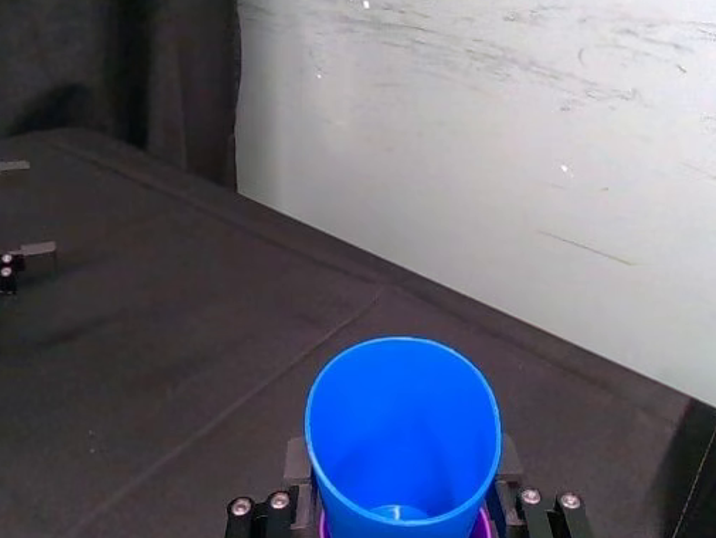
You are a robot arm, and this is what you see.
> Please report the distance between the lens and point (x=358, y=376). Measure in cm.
approximately 18.3 centimetres
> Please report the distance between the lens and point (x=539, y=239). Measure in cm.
approximately 72.0 centimetres
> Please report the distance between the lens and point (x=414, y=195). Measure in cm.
approximately 82.6 centimetres
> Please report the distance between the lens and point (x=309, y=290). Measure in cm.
approximately 49.6 centimetres
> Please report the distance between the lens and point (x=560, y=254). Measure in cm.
approximately 70.8 centimetres
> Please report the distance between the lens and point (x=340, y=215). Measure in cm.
approximately 94.4 centimetres
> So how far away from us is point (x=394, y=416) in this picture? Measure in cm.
approximately 19.3 centimetres
